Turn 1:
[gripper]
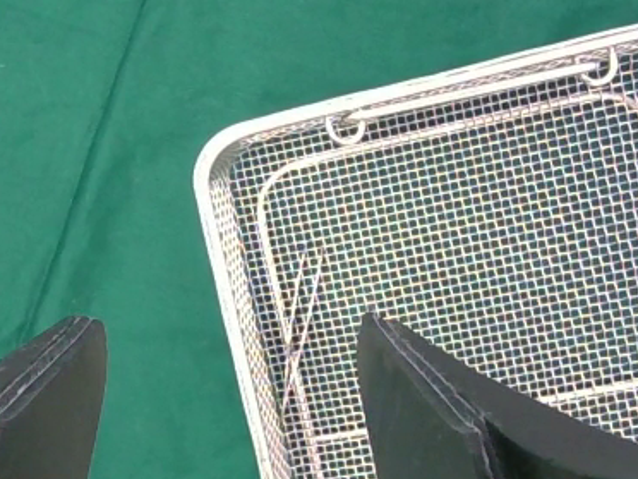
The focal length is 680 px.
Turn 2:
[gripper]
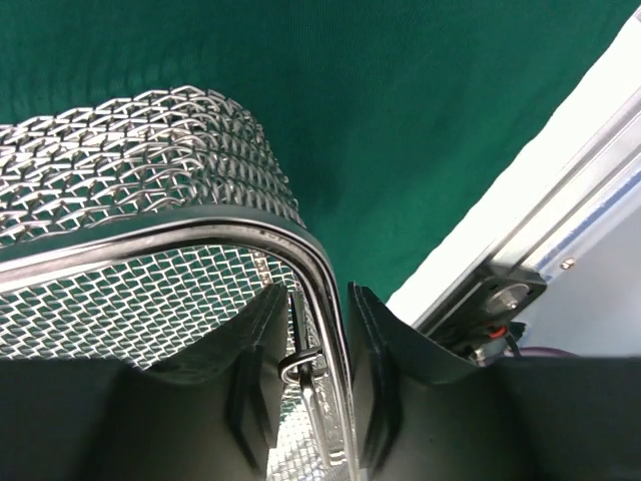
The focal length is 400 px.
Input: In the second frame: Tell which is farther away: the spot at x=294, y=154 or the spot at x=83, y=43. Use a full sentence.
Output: Of the spot at x=294, y=154 and the spot at x=83, y=43, the camera is farther from the spot at x=294, y=154.
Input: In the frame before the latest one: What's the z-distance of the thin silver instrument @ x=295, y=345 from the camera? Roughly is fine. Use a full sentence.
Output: Judging by eye, the thin silver instrument @ x=295, y=345 is 15 inches from the camera.
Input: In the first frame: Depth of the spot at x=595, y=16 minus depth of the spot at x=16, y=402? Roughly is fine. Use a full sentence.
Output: Seen from the camera, the spot at x=595, y=16 lies further off than the spot at x=16, y=402 by about 11 inches.
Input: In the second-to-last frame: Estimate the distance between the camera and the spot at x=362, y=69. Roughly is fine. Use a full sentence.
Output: The z-distance from the camera to the spot at x=362, y=69 is 14 inches.
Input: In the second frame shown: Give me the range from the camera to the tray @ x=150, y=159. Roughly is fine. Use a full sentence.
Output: The z-distance from the camera to the tray @ x=150, y=159 is 3 inches.
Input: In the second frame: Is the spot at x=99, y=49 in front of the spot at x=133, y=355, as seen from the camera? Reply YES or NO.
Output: YES.
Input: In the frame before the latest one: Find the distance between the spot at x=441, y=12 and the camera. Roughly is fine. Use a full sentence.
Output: Relative to the camera, the spot at x=441, y=12 sits at a depth of 14 inches.
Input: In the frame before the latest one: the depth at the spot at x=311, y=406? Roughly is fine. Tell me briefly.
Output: The scene depth at the spot at x=311, y=406 is 15 inches.
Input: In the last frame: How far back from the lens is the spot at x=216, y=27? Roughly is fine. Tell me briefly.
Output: The spot at x=216, y=27 sits 4 inches from the camera.
